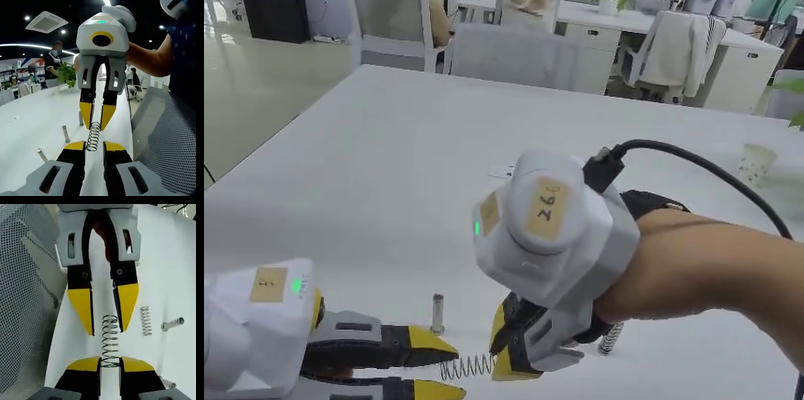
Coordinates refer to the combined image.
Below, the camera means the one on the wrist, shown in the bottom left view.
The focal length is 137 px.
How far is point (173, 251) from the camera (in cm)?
30.5
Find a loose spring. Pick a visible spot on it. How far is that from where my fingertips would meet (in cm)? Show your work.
Where the fingertips would meet: pixel (109, 361), depth ≈ 12.5 cm
Loose spring: pixel (145, 320), depth ≈ 23.7 cm
Ahead = object depth - fingertip depth = 23.7 - 12.5 = 11.2 cm
Right of the fingertips ≈ 6.7 cm
Down from the fingertips ≈ -2.2 cm
Total distance = √(ahead² + right² + down²) = √(11.2² + 6.7² + (-2.2)²) = 13.2 cm
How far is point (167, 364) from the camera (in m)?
0.208
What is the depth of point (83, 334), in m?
0.225
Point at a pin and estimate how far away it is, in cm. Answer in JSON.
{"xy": [173, 323], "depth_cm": 19.8}
